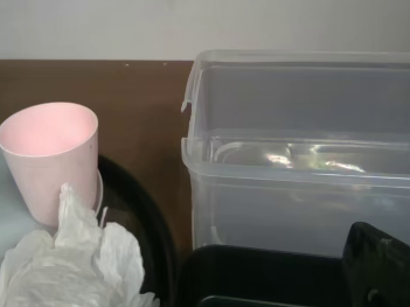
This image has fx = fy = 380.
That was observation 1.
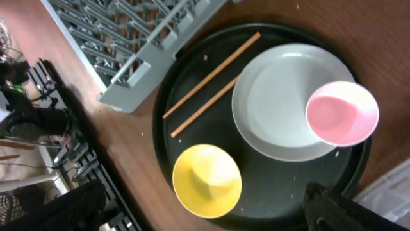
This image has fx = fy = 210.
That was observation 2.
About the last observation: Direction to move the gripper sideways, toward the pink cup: right.
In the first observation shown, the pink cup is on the left.
